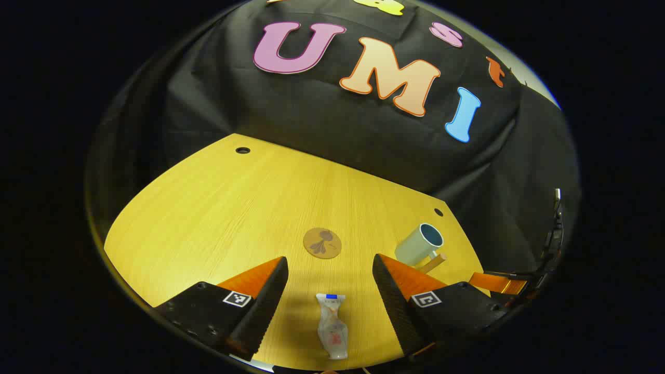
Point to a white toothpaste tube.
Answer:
[331, 326]

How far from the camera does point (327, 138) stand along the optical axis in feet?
1.996

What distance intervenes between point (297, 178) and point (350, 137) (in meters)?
0.286

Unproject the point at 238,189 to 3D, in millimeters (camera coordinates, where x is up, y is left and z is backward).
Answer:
(3, 223, -351)

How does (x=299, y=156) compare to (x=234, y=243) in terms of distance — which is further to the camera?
(x=299, y=156)

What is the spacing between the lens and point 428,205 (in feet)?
2.121

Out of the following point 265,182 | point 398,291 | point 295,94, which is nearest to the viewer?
point 398,291

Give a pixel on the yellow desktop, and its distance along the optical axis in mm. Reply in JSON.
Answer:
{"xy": [218, 208], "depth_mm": 285}

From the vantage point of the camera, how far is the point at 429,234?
12.78 inches

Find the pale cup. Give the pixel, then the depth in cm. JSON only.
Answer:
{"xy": [420, 244], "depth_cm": 28.3}

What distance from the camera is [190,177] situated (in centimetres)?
30.4

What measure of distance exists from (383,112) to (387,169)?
27.4 centimetres

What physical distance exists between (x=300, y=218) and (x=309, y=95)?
475 millimetres

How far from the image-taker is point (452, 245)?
450 mm

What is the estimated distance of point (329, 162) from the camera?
643 millimetres

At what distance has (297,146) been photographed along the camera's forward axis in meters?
0.629

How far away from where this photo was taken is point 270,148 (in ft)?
1.907

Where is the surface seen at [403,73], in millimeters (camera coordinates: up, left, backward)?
(498, -264, -428)

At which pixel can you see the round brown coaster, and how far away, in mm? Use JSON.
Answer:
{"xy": [322, 242], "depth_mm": 315}

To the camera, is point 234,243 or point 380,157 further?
point 380,157

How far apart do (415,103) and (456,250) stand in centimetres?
63.8
